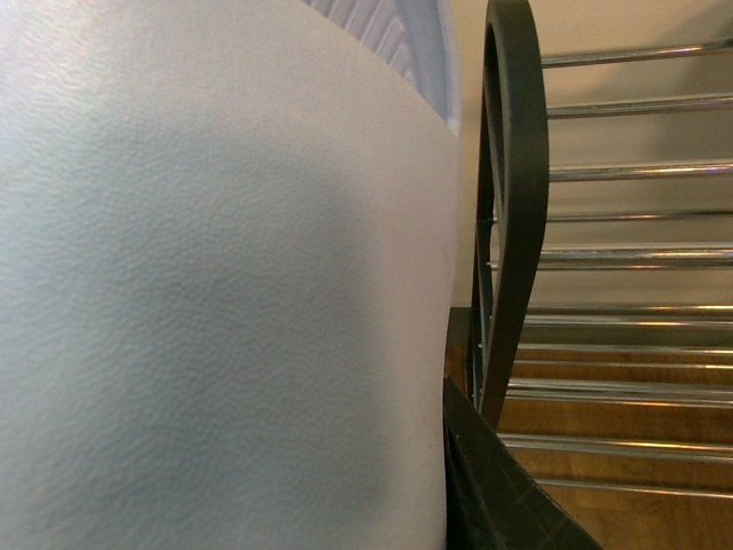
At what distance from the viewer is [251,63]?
0.062 meters

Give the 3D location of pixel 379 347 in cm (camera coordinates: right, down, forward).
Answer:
(0.2, 1.0, 6.7)

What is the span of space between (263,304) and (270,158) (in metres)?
0.019

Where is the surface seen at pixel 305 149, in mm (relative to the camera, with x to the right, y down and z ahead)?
(-8, -18, 63)

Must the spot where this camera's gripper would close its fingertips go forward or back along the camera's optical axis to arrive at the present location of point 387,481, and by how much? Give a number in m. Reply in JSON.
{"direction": "back", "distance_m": 0.039}

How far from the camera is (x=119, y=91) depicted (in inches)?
2.25

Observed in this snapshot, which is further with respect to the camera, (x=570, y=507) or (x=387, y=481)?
(x=570, y=507)

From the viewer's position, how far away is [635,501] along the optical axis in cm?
61.0

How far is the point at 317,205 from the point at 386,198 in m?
0.012

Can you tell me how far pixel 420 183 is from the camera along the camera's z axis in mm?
74

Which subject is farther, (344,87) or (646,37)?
(646,37)

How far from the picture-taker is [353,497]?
0.197ft

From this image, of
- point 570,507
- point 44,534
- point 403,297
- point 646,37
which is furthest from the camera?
point 570,507

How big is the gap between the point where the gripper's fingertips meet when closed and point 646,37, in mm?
364

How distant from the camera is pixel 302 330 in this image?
2.40 inches

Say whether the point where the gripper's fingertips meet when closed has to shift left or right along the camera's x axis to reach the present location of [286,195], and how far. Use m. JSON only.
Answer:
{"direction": "left", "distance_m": 0.019}

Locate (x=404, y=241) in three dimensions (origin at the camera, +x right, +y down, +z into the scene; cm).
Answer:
(0.6, -0.6, 7.1)

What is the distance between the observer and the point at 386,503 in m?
0.061

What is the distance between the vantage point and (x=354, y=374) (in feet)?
0.211

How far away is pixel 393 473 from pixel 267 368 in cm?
2.3

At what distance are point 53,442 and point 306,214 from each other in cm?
4.0

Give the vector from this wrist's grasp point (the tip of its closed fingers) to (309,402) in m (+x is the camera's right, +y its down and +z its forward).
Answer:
(-0.016, -0.005, -0.041)

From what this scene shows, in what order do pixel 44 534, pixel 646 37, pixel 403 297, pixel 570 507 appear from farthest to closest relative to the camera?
pixel 570 507 > pixel 646 37 > pixel 403 297 > pixel 44 534

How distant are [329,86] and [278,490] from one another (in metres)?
0.055

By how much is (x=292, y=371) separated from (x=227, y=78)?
0.131 ft

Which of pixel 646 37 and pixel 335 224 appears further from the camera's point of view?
pixel 646 37

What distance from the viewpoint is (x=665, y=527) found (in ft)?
1.926
